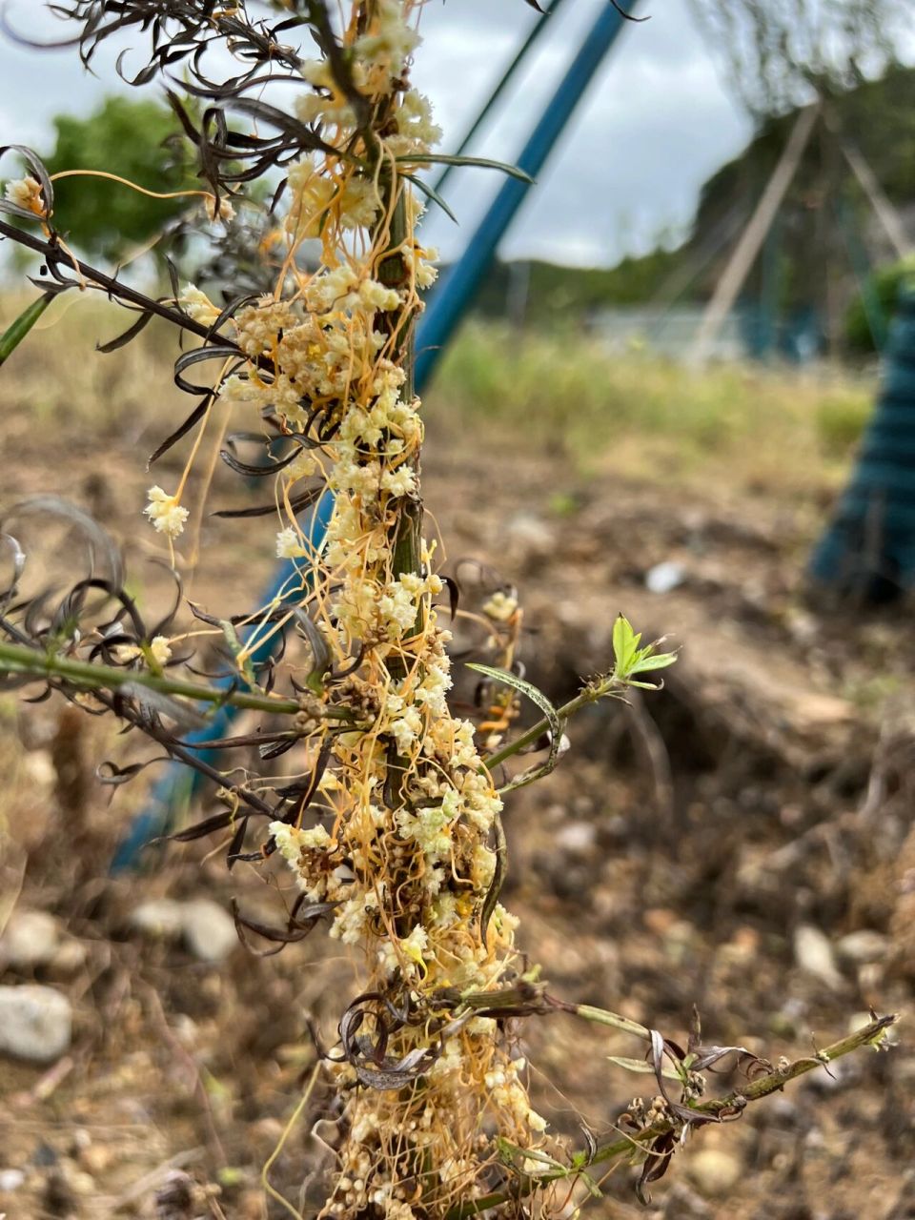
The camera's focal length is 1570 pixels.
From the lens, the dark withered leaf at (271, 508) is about 35 centimeters away.
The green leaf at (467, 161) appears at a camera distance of 33 centimeters.
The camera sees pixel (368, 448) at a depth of 35 centimeters.
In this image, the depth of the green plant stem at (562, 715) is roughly 35 centimeters.
